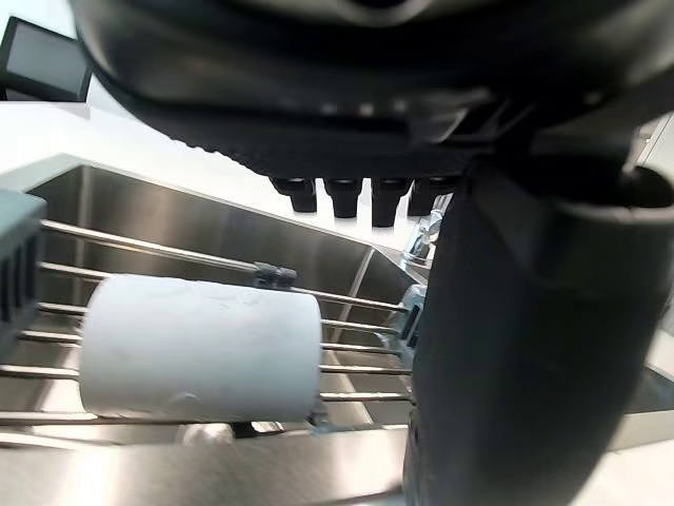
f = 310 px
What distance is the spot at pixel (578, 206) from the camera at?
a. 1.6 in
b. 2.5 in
a.

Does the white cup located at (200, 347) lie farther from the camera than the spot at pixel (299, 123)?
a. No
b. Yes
b.

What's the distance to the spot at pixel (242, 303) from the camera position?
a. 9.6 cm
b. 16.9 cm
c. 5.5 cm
b.

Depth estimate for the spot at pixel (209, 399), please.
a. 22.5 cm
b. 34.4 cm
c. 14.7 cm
c.

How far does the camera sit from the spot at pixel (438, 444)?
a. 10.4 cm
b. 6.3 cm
b.

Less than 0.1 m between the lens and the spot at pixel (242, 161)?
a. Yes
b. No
a.

